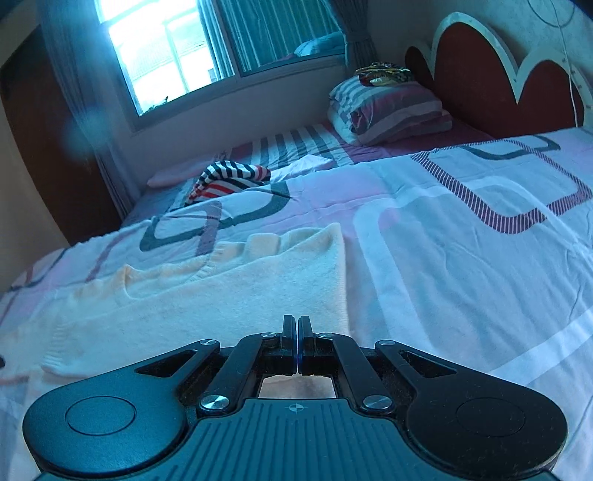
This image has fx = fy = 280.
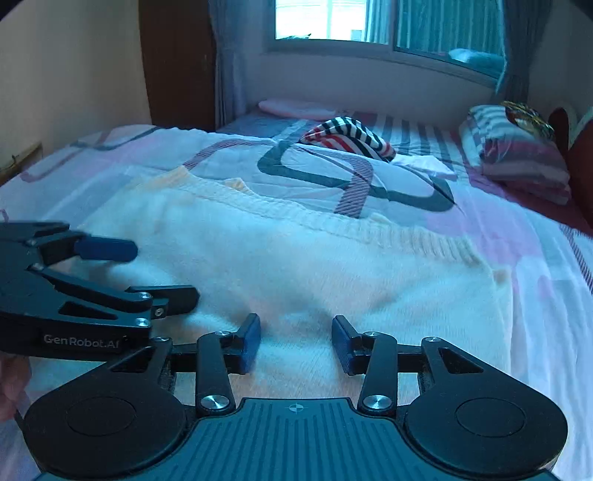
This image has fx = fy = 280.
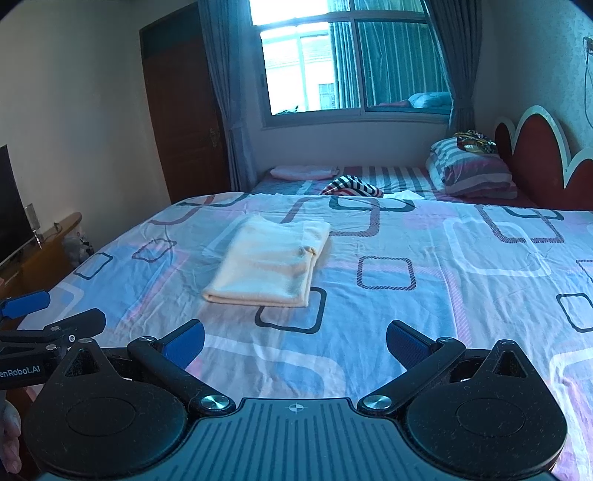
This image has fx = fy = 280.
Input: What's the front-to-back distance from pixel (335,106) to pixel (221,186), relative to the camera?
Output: 35 centimeters
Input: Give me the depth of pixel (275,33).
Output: 186 centimeters
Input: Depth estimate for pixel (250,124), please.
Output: 221 centimeters
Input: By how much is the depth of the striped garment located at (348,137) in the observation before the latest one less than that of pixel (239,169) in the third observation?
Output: 155 centimeters
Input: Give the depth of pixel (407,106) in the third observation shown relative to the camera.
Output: 216 centimeters
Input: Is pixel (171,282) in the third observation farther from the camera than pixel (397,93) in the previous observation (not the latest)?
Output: No
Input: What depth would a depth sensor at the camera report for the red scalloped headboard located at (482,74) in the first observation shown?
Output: 82 centimeters
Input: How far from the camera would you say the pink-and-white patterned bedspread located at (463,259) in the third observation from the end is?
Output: 22 centimeters
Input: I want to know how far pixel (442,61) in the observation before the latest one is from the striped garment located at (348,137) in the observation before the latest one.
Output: 122 centimeters
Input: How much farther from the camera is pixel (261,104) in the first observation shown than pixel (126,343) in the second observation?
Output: 153 centimeters
